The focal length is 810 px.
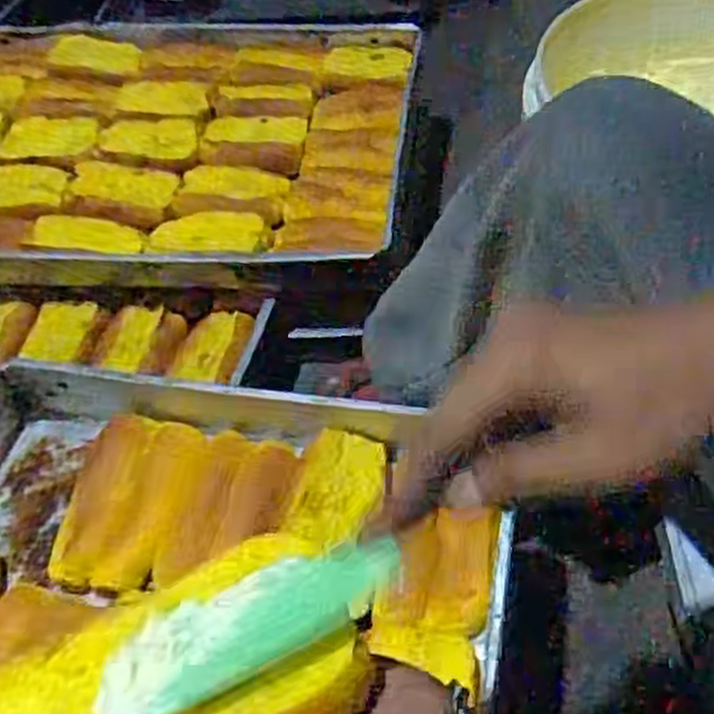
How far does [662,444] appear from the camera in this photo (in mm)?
463

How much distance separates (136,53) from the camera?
3.539ft

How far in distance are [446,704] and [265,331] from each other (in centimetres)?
61.8

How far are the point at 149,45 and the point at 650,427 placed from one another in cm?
89.4

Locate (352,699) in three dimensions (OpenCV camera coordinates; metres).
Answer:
(0.001, 0.105, 0.279)

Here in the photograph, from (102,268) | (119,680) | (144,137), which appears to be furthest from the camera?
(144,137)

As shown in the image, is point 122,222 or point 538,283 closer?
point 538,283

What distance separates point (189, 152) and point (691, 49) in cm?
56.7

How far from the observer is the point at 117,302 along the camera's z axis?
2.953 ft

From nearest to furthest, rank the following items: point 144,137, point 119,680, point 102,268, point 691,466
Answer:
point 119,680, point 691,466, point 102,268, point 144,137

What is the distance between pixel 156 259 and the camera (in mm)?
814

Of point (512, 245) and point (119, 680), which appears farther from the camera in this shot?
point (512, 245)

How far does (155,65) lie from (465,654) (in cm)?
85.1

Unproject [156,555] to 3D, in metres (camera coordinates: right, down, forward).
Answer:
(-0.125, 0.123, 0.579)

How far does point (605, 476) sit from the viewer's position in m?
0.474

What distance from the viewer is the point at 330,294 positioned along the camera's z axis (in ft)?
2.846

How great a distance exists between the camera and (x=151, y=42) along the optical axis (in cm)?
109.0

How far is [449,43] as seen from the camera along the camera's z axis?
32.25 inches

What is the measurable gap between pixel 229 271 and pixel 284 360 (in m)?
0.110

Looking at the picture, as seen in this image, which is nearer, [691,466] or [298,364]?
[691,466]

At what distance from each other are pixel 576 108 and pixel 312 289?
470 mm

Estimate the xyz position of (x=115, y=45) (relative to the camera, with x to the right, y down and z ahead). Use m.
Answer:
(-0.321, -0.424, 1.089)

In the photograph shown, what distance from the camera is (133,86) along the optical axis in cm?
103.7
